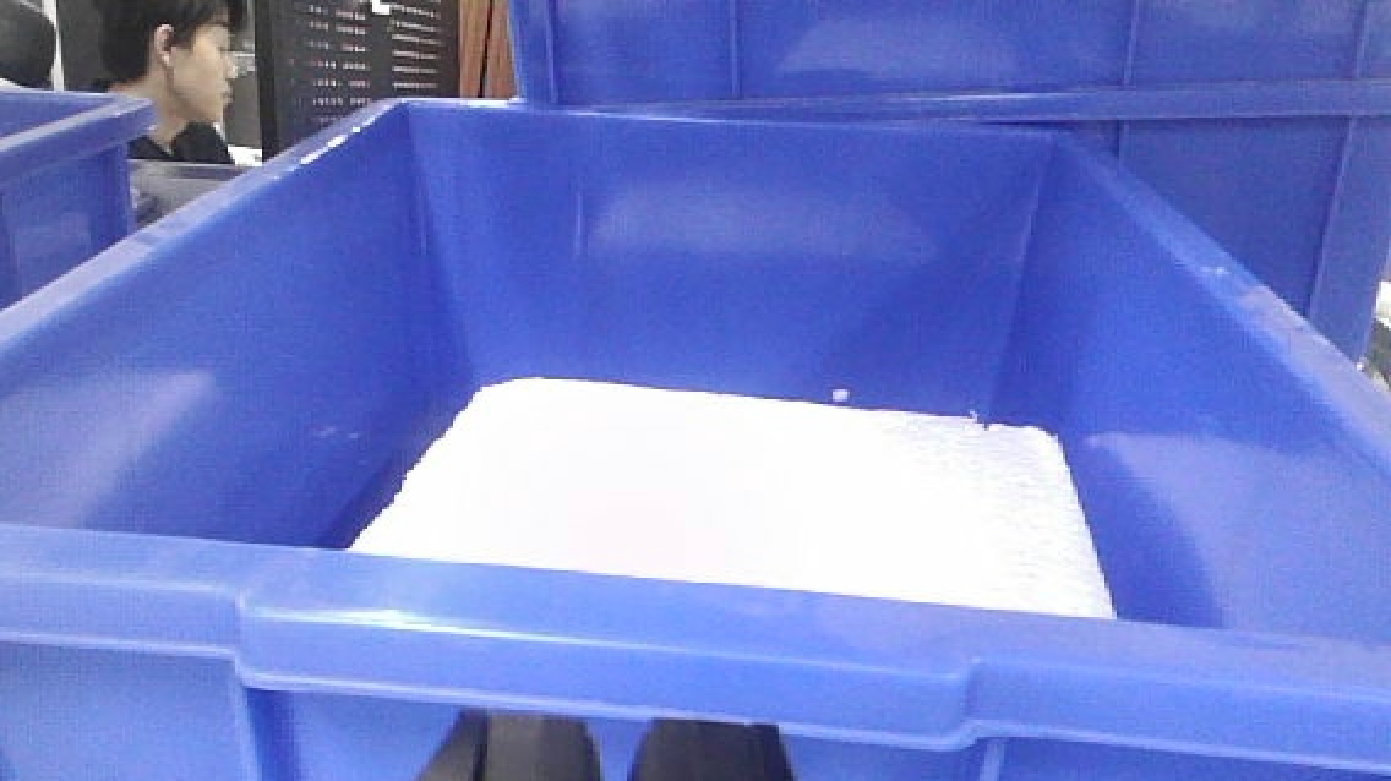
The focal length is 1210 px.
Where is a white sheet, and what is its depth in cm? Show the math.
Pixel: (757, 505)
Edge pixels: (420, 462), (1086, 521)
Size in pixels = √((1086 - 420)² + (521 - 462)²) = 669 px
True size ≈ 25.5 cm
Distance from the camera = focal length · true size / size in pixels = 1210 · 25.5 / 669 = 46.1 cm
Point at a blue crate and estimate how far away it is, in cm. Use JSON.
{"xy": [657, 640], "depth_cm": 18.6}
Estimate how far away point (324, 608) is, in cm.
19.4
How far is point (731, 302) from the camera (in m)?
0.64
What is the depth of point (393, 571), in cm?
20.4
